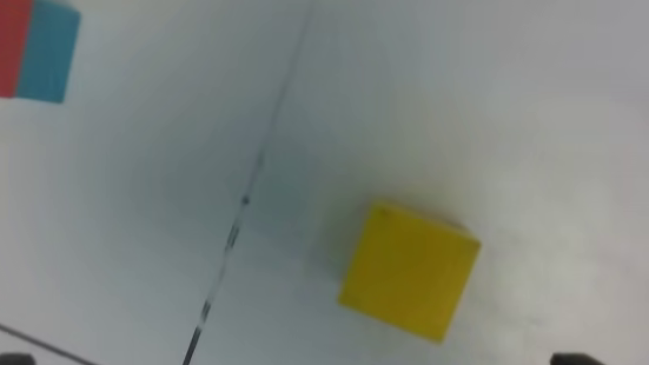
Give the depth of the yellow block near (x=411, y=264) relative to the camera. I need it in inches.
10.3

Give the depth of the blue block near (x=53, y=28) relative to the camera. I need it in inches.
11.5

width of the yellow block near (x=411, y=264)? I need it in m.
0.040

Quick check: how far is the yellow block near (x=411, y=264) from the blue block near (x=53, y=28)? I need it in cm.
17.1

